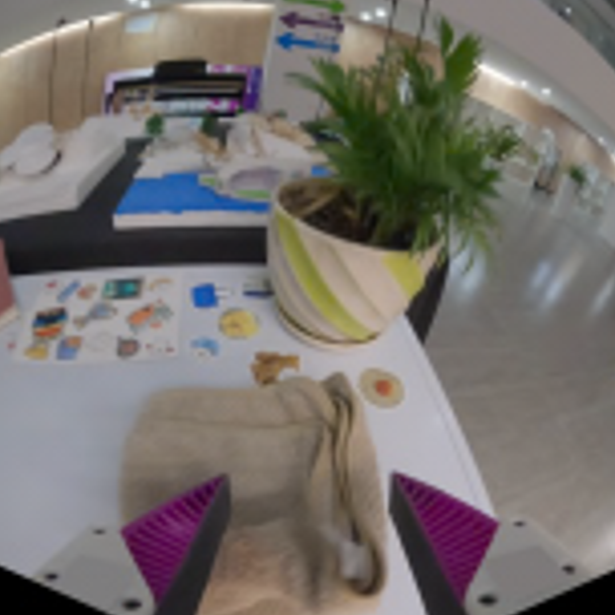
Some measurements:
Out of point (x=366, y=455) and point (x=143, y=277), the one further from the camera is point (x=143, y=277).
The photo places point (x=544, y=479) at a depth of 1.142 metres.
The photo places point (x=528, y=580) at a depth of 0.056 metres.
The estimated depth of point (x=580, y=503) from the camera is 1.043 metres.
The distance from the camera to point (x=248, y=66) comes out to 4.224 metres.
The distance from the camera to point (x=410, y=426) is 0.334 metres.
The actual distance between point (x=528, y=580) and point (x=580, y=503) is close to 1.739 metres.
